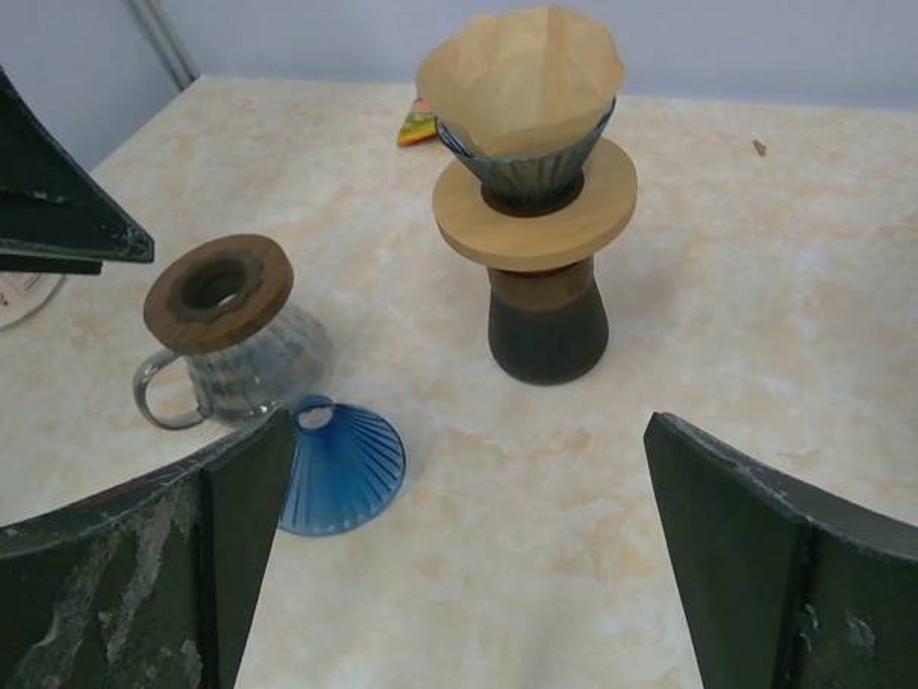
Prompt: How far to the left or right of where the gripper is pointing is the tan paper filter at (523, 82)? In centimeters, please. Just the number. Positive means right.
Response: 2.6

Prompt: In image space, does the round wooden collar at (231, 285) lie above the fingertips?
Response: yes

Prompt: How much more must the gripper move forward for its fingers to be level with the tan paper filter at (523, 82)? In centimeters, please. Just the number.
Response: 24.6

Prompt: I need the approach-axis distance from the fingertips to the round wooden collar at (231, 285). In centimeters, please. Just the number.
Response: 21.6

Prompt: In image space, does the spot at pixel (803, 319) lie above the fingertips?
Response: yes

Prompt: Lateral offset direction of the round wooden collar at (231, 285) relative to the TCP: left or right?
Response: left

